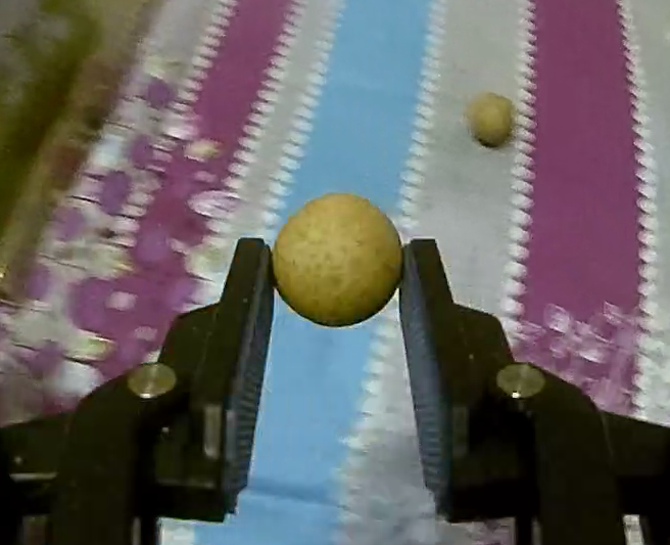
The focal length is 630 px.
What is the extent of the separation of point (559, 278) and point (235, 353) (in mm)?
222

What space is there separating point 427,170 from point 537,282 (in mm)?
81

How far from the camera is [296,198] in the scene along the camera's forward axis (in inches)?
12.31

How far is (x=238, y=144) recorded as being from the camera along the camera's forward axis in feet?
1.081

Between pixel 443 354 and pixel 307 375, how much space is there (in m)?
0.190

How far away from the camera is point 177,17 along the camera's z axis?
368 mm

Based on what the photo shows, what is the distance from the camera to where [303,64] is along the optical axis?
349mm

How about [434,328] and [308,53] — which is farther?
[308,53]

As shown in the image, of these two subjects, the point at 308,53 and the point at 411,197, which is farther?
the point at 308,53

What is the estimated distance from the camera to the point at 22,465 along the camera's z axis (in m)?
0.075

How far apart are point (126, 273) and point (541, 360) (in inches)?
7.88

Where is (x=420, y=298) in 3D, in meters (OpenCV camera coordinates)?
(0.014, 0.005, 0.106)

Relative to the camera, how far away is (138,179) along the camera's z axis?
1.053 feet

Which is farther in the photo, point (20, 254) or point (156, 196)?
point (156, 196)

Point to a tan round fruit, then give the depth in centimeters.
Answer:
[338,261], 11.3 centimeters

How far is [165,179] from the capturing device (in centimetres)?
32.3

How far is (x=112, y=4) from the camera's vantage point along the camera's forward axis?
34.8 centimetres

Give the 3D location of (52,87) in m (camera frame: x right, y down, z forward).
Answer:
(-0.156, -0.095, 0.309)
